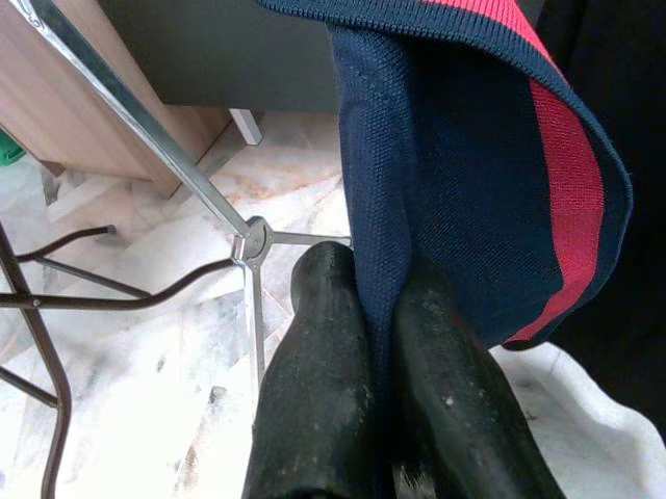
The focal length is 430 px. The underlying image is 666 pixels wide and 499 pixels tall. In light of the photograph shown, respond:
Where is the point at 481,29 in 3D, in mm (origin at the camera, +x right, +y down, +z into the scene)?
(23, -35, 66)

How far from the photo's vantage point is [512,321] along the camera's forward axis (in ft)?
0.408

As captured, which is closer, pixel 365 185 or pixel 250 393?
pixel 365 185

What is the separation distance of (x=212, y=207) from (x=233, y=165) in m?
0.721

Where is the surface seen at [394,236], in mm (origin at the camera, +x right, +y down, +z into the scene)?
(9, -2, 68)

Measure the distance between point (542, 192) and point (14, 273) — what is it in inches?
30.44

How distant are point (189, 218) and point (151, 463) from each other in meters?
0.614

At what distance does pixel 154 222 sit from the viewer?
1184 mm

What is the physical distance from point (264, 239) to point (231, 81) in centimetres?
49.6

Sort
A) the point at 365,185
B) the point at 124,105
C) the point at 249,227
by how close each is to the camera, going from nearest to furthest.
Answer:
1. the point at 365,185
2. the point at 124,105
3. the point at 249,227

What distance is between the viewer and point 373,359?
6.8 cm

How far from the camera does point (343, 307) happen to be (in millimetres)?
66

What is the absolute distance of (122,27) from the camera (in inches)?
37.40

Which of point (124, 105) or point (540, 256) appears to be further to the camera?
point (124, 105)

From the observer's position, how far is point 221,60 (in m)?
0.926

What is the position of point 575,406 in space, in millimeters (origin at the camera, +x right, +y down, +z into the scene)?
(391, 256, 686)

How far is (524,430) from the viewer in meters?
0.057

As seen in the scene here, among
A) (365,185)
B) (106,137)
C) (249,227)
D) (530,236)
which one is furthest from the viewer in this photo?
(106,137)

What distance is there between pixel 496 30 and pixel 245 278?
0.624 m

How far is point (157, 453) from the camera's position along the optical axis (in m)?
0.791

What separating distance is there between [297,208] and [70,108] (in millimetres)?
608

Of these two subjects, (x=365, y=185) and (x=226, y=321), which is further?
(x=226, y=321)

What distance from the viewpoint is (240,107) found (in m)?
1.045
